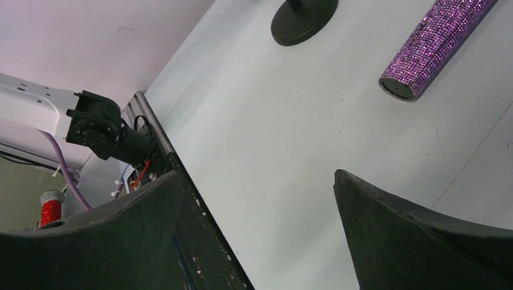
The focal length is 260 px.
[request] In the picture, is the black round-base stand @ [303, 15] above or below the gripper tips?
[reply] above
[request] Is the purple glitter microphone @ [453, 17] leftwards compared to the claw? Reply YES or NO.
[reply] NO
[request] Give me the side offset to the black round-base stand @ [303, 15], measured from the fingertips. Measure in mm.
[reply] 66 millimeters right
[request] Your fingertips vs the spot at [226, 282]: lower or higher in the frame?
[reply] higher
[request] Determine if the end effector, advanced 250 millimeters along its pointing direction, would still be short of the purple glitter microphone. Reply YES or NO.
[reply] NO
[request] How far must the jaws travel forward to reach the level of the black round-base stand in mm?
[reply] roughly 305 millimeters
